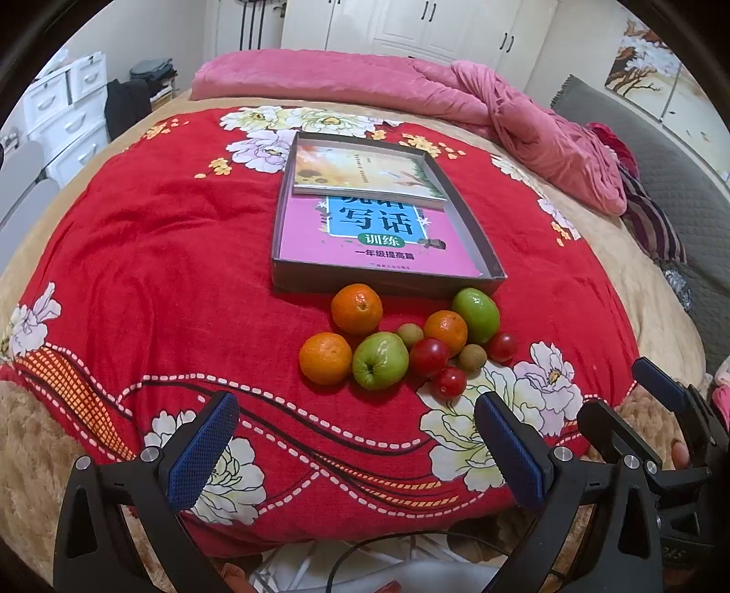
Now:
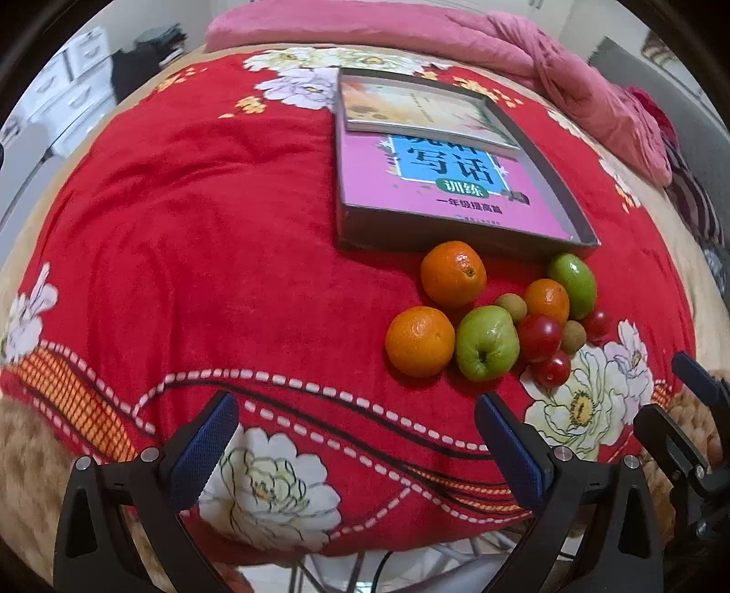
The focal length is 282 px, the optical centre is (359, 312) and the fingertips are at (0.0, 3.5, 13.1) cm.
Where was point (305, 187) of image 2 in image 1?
[254, 242]
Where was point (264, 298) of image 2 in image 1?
[216, 324]
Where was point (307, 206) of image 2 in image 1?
[253, 258]
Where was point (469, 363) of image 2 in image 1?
[360, 374]
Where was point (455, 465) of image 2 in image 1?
[356, 456]
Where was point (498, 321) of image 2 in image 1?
[383, 341]
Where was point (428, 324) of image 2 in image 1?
[327, 344]
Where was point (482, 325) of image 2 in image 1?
[370, 345]
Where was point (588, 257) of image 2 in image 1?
[496, 289]
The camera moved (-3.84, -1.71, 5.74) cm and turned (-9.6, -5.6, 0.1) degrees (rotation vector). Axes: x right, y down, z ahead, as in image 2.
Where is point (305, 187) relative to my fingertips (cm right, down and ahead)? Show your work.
Same point in image 1: (254, 242)
Lens distortion: too large to triangulate
Estimated depth ≈ 19.8 cm
Right of the camera ≈ -4.1 cm
Down from the camera ≈ -9.6 cm
From the fingertips = (right, down, depth) - fingertips = (-4.1, -9.6, 19.8) - (0.0, 3.5, 13.1) = (-4.1, -13.1, 6.7) cm
Between the fingers? no
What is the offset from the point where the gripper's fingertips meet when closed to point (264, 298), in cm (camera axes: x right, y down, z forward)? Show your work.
Same point in image 1: (216, 324)
Lens distortion: too large to triangulate
Estimated depth ≈ 15.5 cm
Right of the camera ≈ -5.4 cm
Down from the camera ≈ -0.8 cm
From the fingertips = (right, down, depth) - fingertips = (-5.4, -0.8, 15.5) - (0.0, 3.5, 13.1) = (-5.4, -4.3, 2.4) cm
Between the fingers? no
